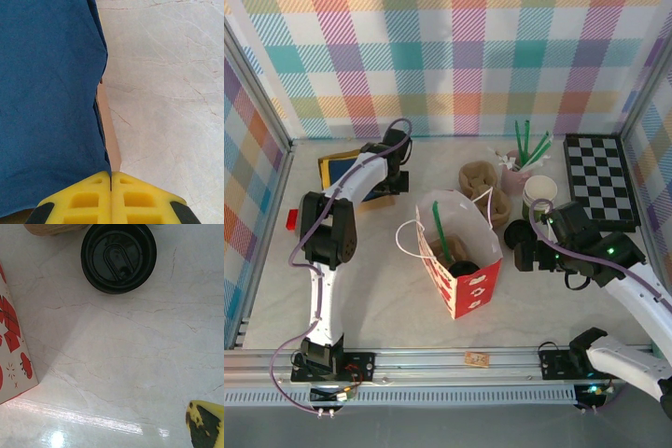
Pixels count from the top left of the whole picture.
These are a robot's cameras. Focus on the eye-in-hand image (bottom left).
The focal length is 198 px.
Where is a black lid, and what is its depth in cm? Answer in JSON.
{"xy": [117, 253], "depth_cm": 25.0}
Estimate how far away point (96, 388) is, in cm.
27.8
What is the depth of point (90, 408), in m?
0.28
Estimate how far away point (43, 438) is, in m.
0.29
